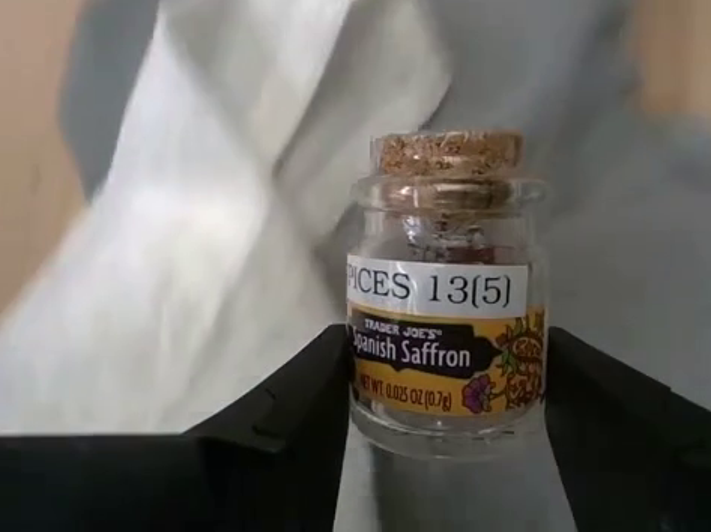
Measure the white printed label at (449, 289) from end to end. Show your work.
Actual size ≈ 3.4 cm
Endpoints: (347, 283), (526, 294)
Size in the image = √((526 − 347)² + (294 − 283)²) = 179 px
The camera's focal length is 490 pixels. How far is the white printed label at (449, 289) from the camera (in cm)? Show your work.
Distance = focal length × actual size ÷ size in the image = 490 × 3.4 ÷ 179 = 9.3 cm
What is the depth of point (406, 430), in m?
0.09
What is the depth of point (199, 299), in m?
0.14
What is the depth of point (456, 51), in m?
0.16
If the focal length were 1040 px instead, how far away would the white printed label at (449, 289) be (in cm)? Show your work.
Distance = focal length × actual size ÷ size in the image = 1040 × 3.4 ÷ 179 = 19.8 cm
